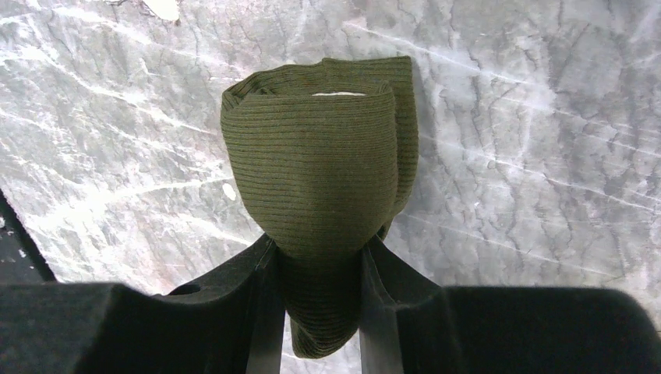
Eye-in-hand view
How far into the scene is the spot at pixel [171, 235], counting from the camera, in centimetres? Looks like 17.5 cm.
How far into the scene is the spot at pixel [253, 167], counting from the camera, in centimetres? Looks like 10.1 cm.
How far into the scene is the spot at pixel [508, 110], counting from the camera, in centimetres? Looks like 12.0 cm.
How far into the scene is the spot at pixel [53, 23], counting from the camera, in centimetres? Looks like 13.5 cm.
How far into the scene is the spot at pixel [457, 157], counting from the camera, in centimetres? Looks like 13.1 cm.
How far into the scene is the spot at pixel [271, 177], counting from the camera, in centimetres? Looks like 10.0 cm.
